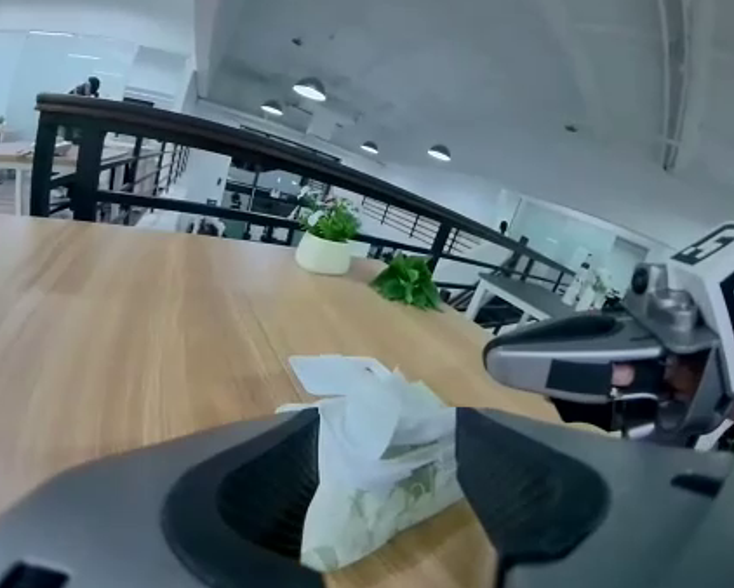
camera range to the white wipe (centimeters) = 16
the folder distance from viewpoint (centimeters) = No folder in view
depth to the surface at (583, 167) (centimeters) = 385
